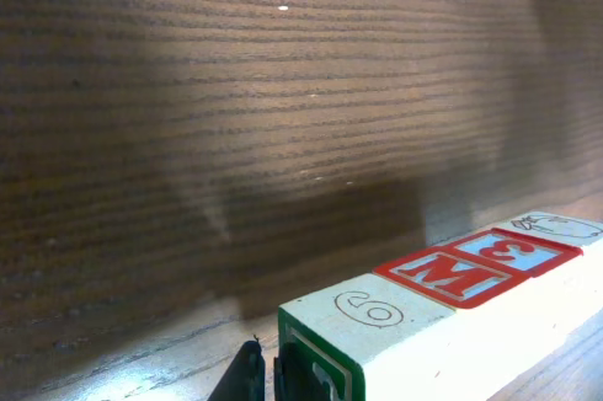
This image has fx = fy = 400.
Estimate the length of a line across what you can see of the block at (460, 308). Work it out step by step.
Actual size ≈ 4.2 cm
Opposite edges: (435, 246), (495, 393)
Size in pixels = √((495 − 435)² + (393 − 246)²) = 159 px
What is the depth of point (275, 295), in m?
0.127
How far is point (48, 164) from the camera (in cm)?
9.0
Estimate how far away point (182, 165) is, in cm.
10.6
